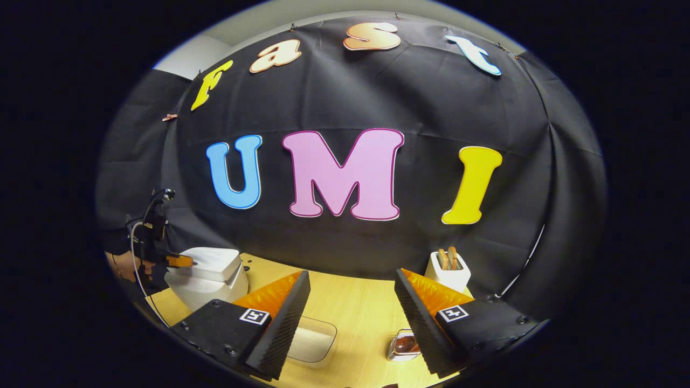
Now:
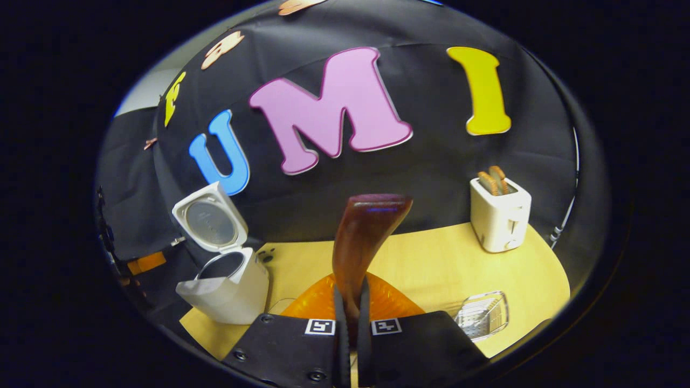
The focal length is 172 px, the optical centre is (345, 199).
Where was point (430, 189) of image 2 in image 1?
[397, 252]
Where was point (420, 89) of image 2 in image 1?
[420, 181]
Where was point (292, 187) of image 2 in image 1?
[292, 222]
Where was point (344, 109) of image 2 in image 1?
[356, 183]
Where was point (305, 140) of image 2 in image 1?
[317, 194]
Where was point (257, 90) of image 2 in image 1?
[293, 133]
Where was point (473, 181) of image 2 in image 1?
[433, 254]
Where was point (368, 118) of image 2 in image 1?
[371, 196]
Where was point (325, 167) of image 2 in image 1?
[324, 218]
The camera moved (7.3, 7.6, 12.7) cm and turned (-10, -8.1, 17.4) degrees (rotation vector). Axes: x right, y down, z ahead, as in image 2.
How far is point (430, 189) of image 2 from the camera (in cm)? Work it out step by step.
Match in image 1: (397, 252)
Lens distortion: too large to triangulate
Depth by eye ≈ 45.1 cm
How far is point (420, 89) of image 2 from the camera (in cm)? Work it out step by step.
Match in image 1: (420, 181)
Lens distortion: too large to triangulate
Depth by eye ≈ 29.4 cm
